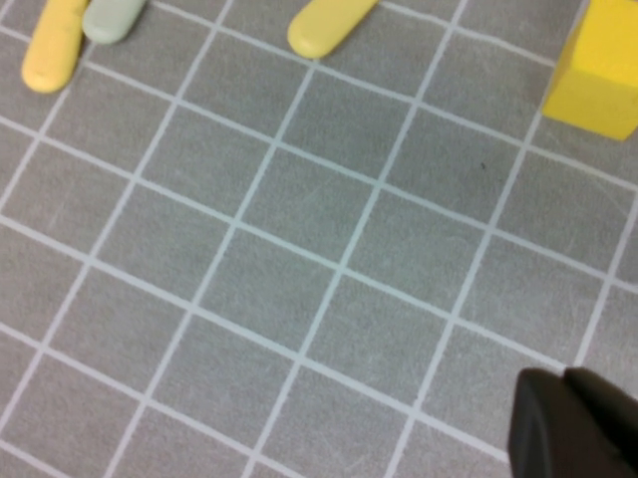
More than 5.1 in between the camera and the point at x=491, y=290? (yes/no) Yes
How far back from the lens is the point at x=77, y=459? Around 0.228 m.
